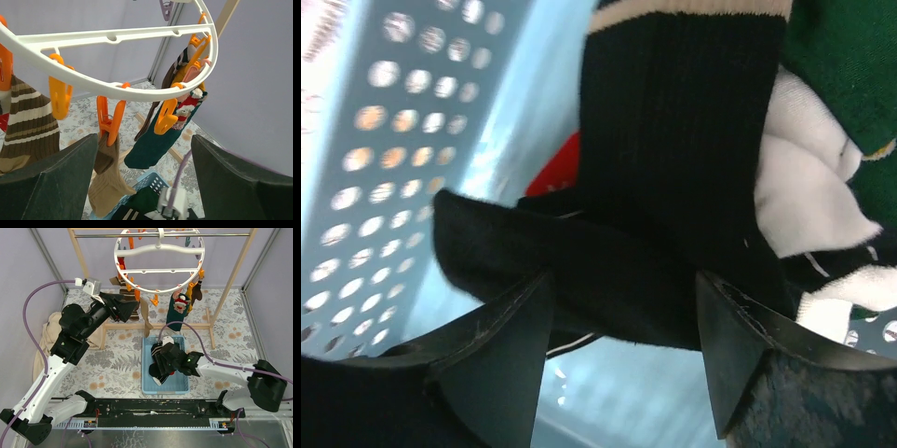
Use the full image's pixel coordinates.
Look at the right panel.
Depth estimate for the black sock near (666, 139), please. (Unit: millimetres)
124

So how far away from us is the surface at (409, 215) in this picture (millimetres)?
181

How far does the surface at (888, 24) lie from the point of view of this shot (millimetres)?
108

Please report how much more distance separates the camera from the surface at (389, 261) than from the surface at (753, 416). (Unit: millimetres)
108

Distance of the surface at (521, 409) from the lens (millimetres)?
104

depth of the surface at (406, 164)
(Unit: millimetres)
161

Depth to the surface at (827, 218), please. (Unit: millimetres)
116

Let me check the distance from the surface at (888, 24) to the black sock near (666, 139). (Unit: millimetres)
70

